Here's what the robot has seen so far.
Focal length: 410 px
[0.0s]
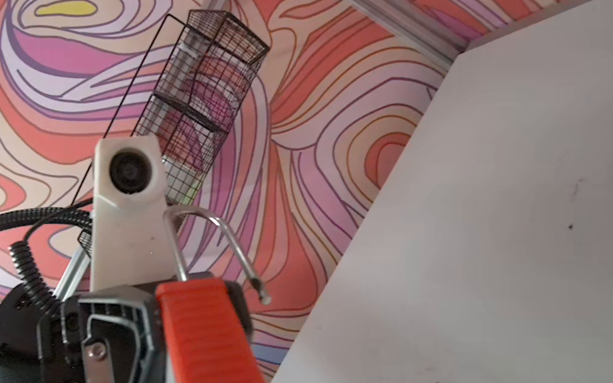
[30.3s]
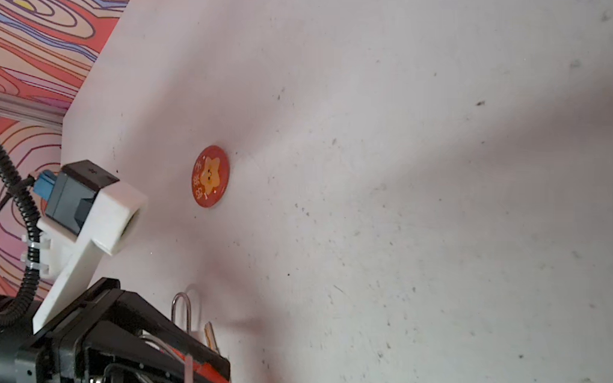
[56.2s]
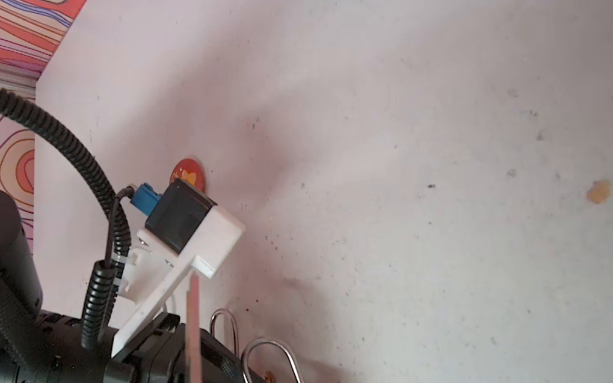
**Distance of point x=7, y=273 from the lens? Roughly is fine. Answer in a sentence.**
I'd estimate 6 inches.

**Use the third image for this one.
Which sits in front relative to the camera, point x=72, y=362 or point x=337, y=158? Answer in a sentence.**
I'd say point x=72, y=362.

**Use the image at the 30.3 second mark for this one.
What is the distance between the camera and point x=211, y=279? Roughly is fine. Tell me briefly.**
Somewhere near 13 inches.

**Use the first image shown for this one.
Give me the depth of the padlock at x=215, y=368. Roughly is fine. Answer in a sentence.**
It's roughly 4 inches from the lens.

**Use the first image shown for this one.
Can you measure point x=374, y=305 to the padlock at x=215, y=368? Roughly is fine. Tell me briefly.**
Straight line: 19 inches.

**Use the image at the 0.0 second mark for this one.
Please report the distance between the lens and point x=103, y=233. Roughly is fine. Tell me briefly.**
Depth: 7 inches.

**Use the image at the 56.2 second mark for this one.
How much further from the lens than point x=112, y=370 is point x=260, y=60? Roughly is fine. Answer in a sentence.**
Point x=260, y=60 is 6 inches farther back.

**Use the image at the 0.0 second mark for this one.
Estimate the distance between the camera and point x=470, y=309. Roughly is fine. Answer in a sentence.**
The camera is 17 inches from point x=470, y=309.

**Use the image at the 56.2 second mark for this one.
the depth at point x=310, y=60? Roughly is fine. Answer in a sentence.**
The camera is 11 inches from point x=310, y=60.

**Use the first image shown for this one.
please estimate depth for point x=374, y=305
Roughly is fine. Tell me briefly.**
22 inches, roughly.

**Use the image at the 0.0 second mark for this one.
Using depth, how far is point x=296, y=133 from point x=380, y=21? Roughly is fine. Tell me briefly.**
approx 9 inches

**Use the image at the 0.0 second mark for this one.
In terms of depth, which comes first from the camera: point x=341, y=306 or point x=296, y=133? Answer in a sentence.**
Point x=341, y=306 is closer to the camera.

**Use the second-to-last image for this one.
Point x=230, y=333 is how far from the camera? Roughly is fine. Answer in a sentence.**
Its depth is about 11 inches.

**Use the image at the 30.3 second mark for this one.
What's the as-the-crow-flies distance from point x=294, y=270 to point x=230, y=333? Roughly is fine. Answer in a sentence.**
It comes to 3 inches.

